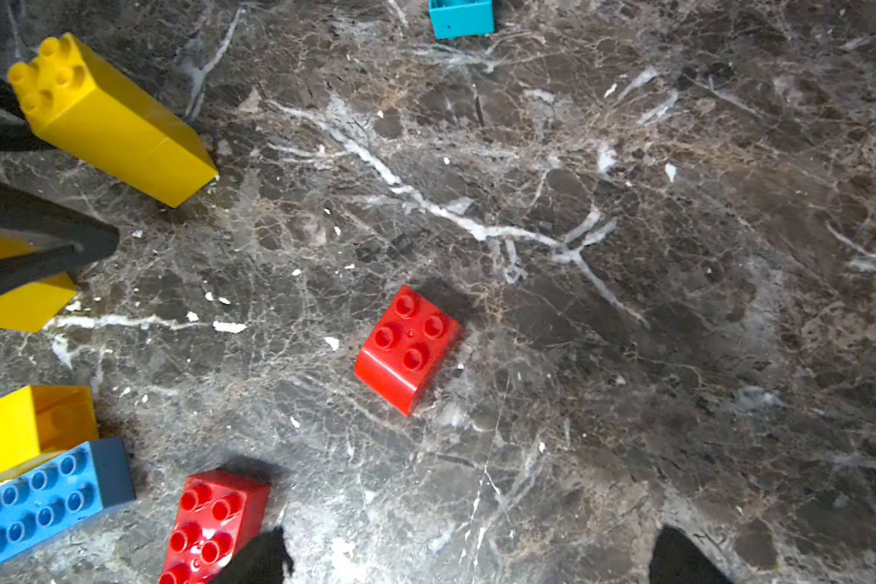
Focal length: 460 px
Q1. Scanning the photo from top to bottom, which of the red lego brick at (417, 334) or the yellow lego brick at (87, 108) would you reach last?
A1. the red lego brick

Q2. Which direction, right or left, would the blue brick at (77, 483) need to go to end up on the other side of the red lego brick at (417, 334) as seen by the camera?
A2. right

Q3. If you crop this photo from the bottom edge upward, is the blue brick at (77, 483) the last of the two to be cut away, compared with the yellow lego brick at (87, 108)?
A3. no

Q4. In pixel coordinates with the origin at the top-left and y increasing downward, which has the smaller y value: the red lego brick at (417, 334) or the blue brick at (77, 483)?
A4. the red lego brick

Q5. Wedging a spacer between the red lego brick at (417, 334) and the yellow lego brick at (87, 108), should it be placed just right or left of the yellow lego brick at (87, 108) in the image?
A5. right

